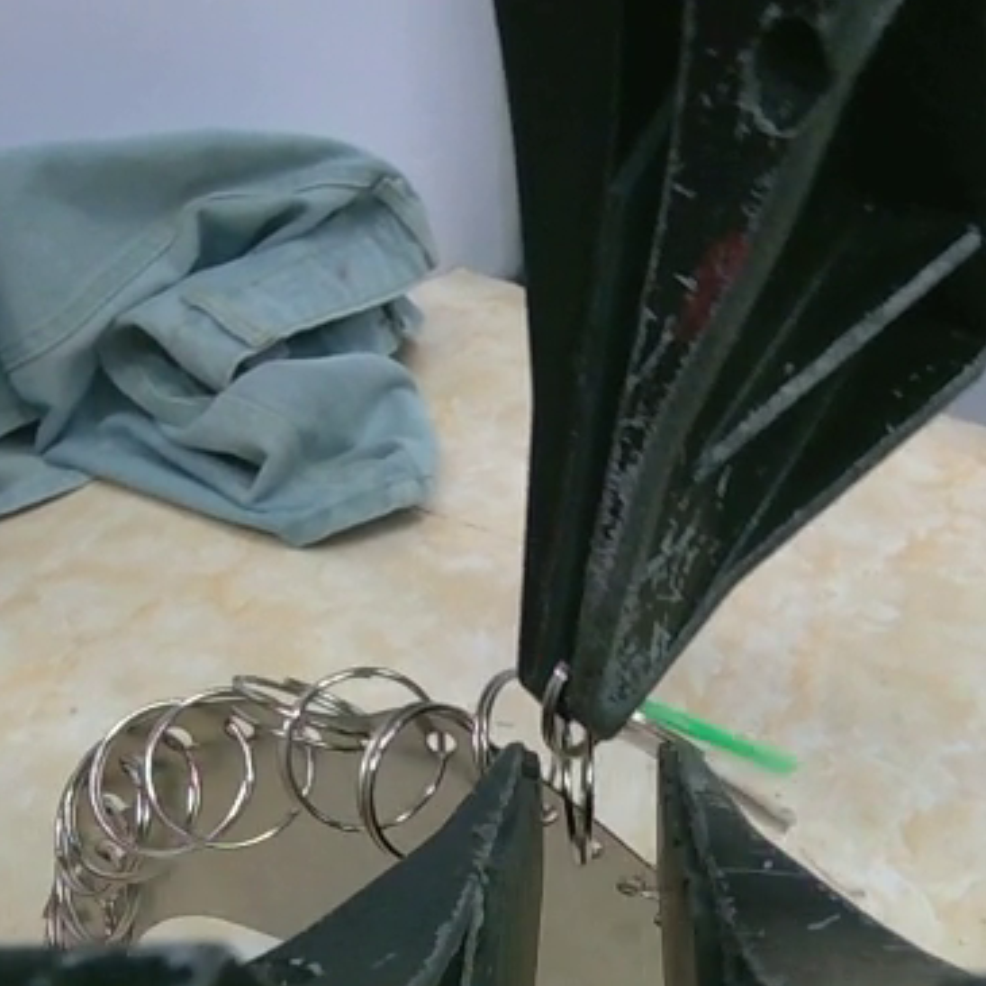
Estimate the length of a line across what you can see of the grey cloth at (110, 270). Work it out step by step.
Physical size ~ 16.3 cm
Opposite edges: (109, 145), (112, 479)
Apparent size = sqrt((112 - 109)**2 + (479 - 145)**2) = 334 px
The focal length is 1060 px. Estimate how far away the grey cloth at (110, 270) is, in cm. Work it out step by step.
Distance from the camera = focal length * physical size / apparent size = 1060 * 16.3 / 334 = 51.7 cm
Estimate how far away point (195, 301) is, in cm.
53.7
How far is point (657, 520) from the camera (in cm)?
12.4
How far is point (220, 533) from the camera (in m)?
0.509
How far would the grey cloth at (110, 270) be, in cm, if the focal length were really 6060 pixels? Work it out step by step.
Distance from the camera = focal length * physical size / apparent size = 6060 * 16.3 / 334 = 295.7 cm
